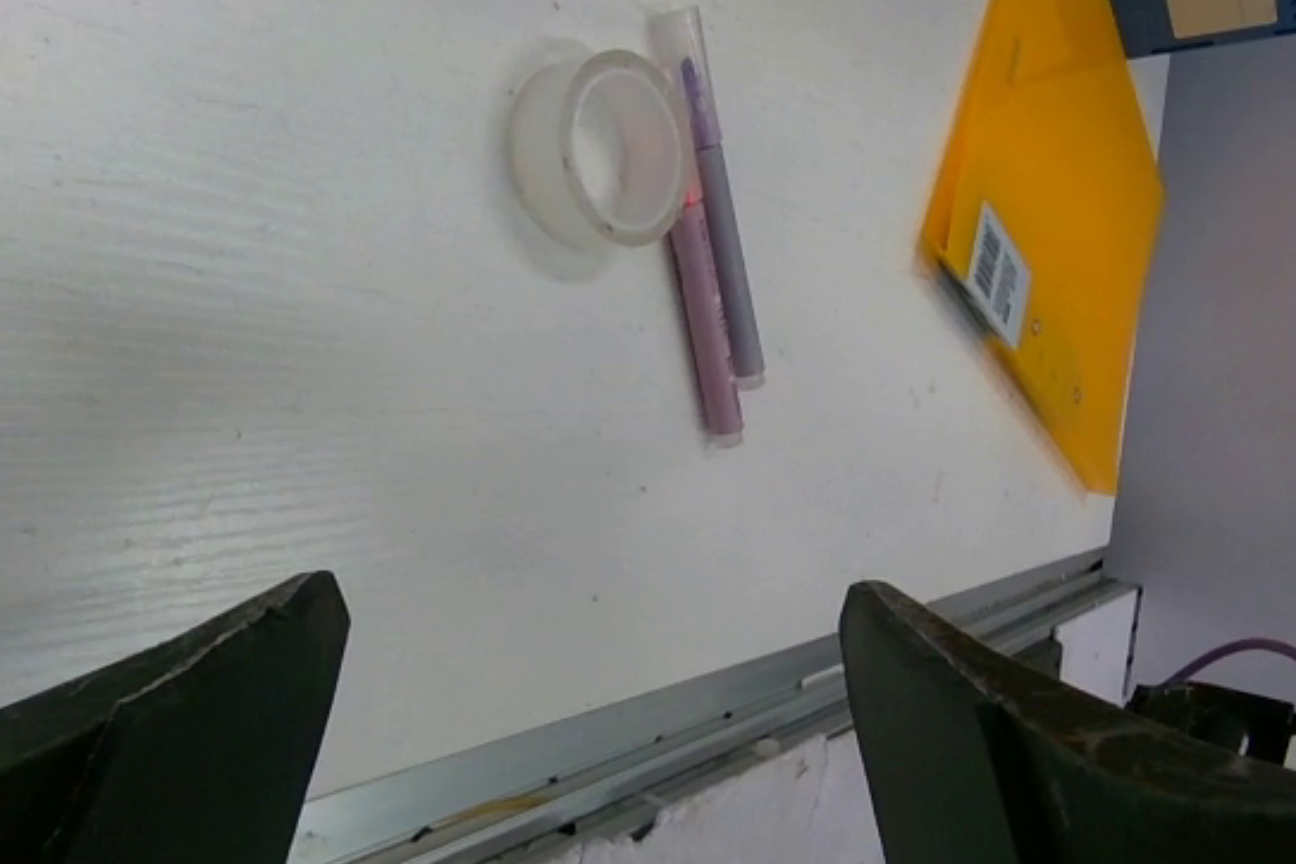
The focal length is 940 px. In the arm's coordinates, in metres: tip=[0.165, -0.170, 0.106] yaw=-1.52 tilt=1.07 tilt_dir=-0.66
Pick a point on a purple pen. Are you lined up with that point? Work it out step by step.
Purple pen: at (679, 32)
Going straight down, the gripper lands at: (285, 521)
Error right in the image ≈ 0.128 m
Error up in the image ≈ 0.130 m
Image right, in the arm's axes = (cos(yaw), sin(yaw)) = (cos(-1.52), sin(-1.52)) = (0.051, -0.999)
Image up, in the arm's axes = (-sin(yaw), cos(yaw)) = (0.999, 0.051)
Move = error right × image right + error up × image up = 0.128 × (0.051, -0.999) + 0.130 × (0.999, 0.051) = (0.136, -0.121) m
Target = tip + move = (0.165, -0.170) + (0.136, -0.121) = (0.301, -0.291) m
Distance to move = √(0.136² + (-0.121)²) = 0.182 m
Lined up (within 0.02 m)? 0.182 ≥ 0.02, so no
